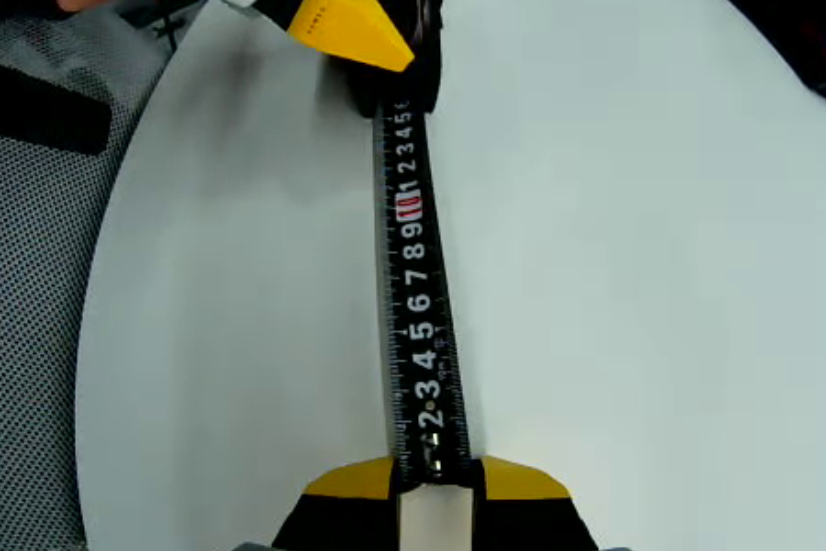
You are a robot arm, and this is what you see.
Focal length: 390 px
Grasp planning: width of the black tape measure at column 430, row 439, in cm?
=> 2.2 centimetres
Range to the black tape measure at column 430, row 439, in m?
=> 0.111 metres
